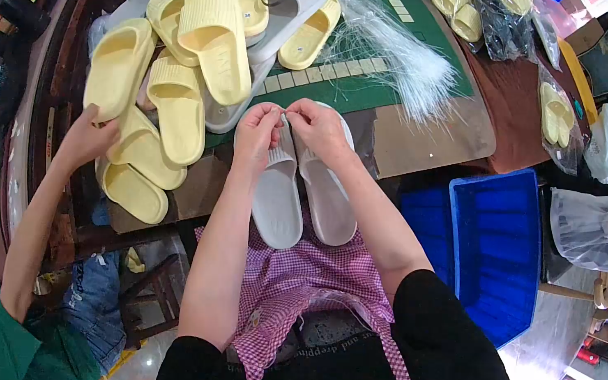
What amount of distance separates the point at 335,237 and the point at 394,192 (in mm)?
682

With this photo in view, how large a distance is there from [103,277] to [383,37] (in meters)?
0.907

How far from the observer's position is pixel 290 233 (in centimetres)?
46.3

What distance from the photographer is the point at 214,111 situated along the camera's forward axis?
1.564ft

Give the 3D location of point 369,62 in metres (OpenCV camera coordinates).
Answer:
(0.149, -0.288, 0.504)

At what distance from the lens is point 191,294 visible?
0.279m

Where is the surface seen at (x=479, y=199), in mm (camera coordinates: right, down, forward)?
(760, 31, 894)

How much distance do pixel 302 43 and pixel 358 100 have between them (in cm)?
17.6

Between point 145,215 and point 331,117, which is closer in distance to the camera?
point 331,117

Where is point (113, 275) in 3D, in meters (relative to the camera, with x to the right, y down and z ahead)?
(-0.505, 0.220, 0.499)

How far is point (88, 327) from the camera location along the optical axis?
37.1 cm

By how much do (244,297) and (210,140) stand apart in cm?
32.1

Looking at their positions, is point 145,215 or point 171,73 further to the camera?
point 145,215

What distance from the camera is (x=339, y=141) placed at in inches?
14.42

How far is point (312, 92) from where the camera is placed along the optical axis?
511mm

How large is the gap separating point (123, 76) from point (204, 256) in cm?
31.2

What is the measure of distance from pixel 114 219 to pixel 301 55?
1.838 ft

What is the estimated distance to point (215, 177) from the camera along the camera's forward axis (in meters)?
0.487

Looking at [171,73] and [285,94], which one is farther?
[285,94]

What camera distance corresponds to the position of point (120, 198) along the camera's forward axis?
0.450 meters

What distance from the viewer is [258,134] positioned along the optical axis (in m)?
0.369
